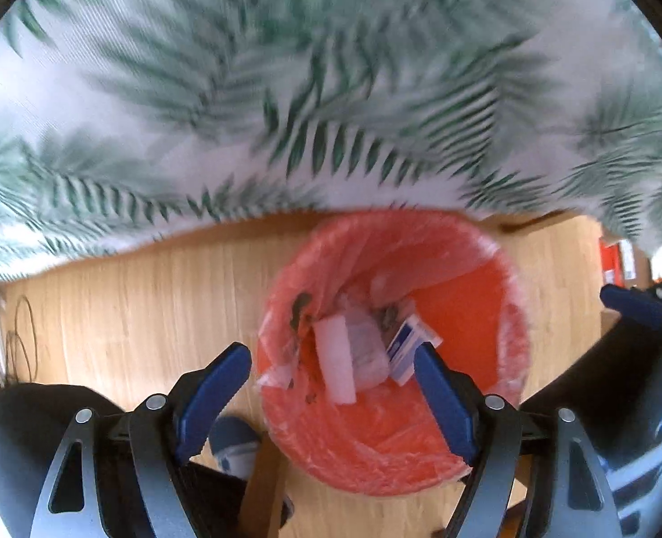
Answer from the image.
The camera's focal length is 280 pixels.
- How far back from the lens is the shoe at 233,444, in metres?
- 0.441m
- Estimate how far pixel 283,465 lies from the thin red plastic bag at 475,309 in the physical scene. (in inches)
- 15.3in
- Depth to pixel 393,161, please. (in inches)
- 6.2in
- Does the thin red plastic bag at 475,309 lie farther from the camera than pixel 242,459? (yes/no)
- No
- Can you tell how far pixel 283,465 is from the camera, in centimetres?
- 38.0cm
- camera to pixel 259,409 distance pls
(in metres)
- 0.490m
